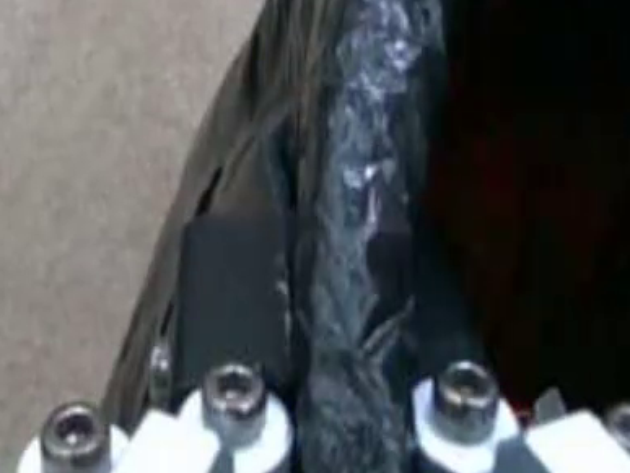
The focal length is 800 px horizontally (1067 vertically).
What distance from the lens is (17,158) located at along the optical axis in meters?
0.445

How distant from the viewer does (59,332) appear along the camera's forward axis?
0.412 metres

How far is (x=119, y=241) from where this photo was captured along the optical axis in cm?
44.0

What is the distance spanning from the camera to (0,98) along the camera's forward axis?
0.458 meters

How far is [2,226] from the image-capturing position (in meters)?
0.428

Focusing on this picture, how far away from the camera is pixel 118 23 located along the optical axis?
49.4 cm

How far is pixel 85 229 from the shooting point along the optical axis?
43.8cm

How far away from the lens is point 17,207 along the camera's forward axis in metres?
0.434

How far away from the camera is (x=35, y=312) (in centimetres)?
41.4
